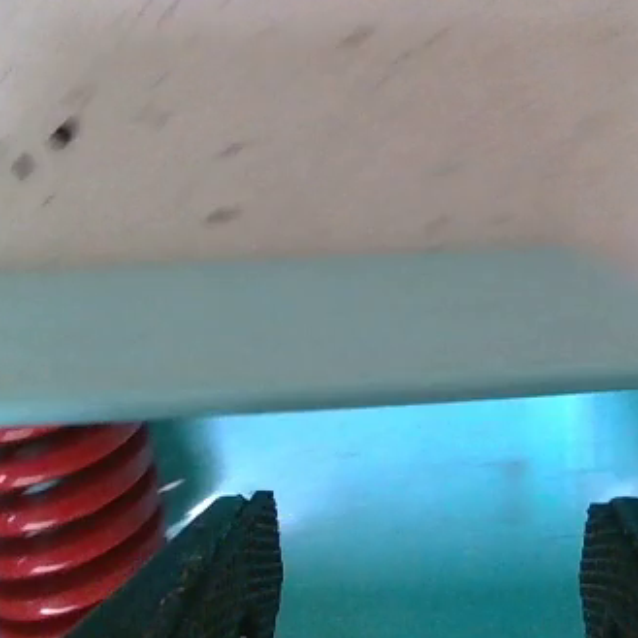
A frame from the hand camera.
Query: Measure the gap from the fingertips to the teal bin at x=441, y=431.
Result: The gap from the gripper tips to the teal bin at x=441, y=431 is around 4.6 cm.
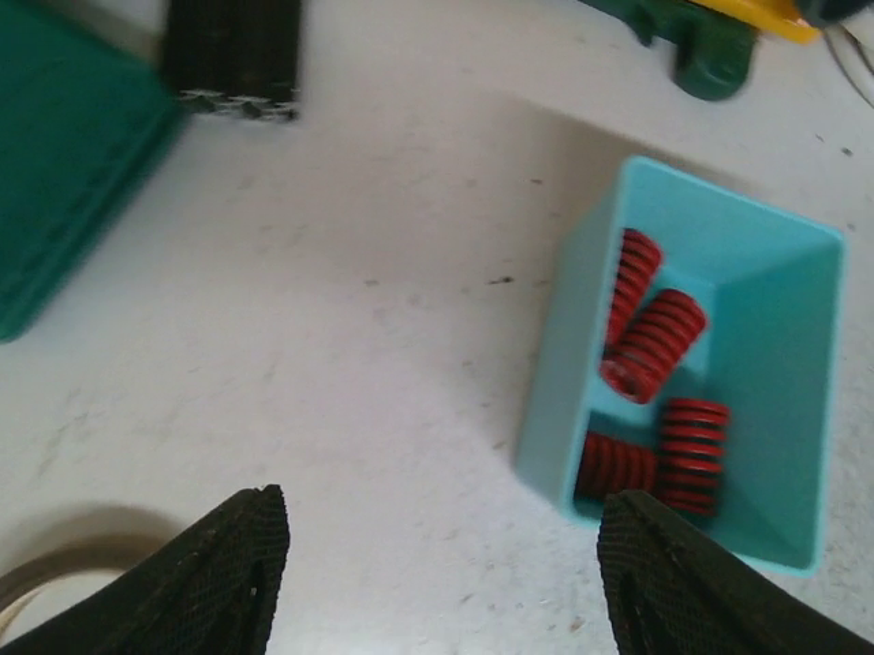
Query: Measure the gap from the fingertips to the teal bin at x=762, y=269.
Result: The gap from the gripper tips to the teal bin at x=762, y=269 is around 23.4 cm.
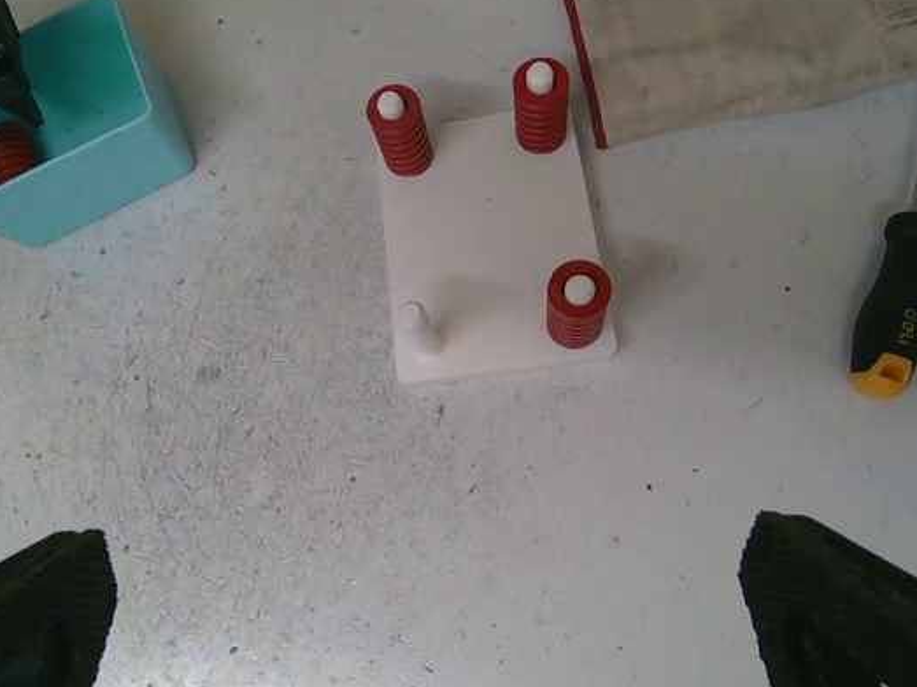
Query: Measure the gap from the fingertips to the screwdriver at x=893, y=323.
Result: The gap from the gripper tips to the screwdriver at x=893, y=323 is around 33.6 cm.
